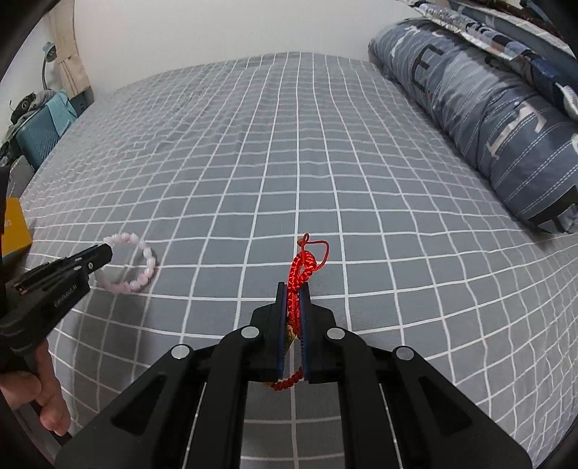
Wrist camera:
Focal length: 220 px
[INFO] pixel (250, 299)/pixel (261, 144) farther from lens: pixel (261, 144)
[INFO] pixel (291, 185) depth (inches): 11.8
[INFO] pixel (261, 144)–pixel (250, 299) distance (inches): 11.2
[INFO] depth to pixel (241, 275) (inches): 8.2
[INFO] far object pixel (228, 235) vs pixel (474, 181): pixel (474, 181)
